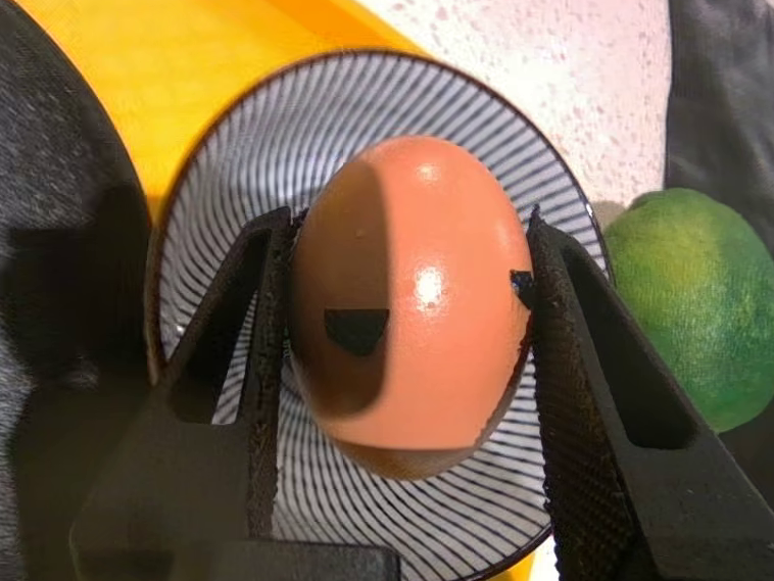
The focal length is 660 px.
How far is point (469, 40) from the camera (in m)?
0.247
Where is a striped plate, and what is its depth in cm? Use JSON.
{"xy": [463, 522], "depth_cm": 14.5}
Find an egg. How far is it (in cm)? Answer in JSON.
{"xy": [408, 312], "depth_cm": 9.1}
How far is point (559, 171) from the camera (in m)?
0.165
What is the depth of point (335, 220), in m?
0.101
